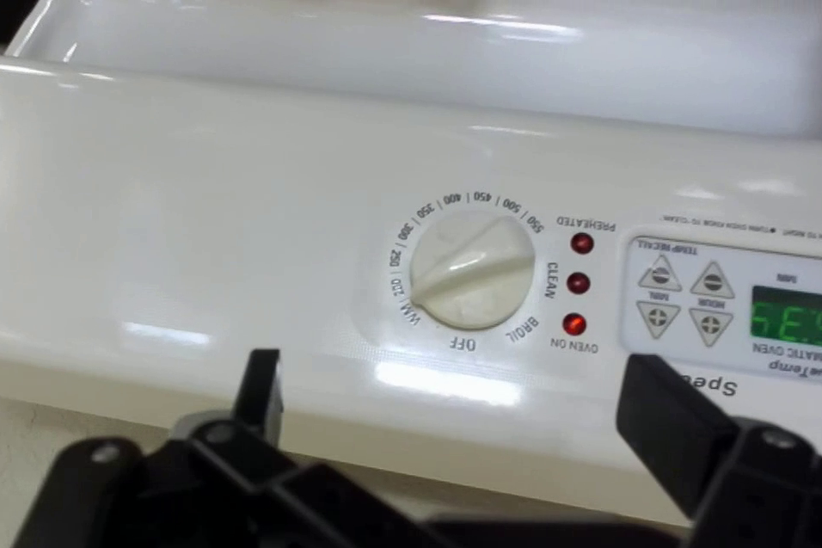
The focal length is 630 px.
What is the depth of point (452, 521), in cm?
9.5
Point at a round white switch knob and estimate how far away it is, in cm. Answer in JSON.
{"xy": [474, 271], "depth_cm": 25.5}
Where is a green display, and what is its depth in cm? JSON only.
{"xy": [812, 319], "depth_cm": 25.3}
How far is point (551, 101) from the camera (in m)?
0.368
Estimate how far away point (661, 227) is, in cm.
26.5
